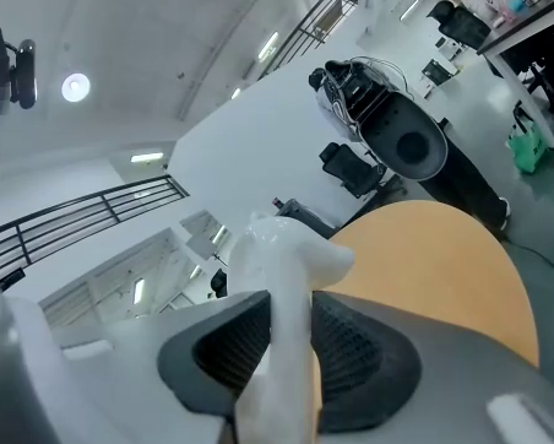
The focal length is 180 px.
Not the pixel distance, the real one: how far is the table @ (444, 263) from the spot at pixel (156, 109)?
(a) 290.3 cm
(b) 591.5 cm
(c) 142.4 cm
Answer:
(b)
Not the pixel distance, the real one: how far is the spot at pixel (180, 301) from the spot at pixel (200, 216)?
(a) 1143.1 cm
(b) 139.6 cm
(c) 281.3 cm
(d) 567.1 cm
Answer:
(d)
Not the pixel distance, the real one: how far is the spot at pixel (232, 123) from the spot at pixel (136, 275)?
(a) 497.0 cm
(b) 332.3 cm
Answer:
(b)
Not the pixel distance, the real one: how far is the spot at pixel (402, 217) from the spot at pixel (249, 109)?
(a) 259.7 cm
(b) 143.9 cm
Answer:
(a)
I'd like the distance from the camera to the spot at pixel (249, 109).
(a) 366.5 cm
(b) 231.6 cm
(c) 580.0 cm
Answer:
(b)
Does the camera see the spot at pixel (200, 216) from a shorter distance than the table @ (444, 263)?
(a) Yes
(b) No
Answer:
(b)
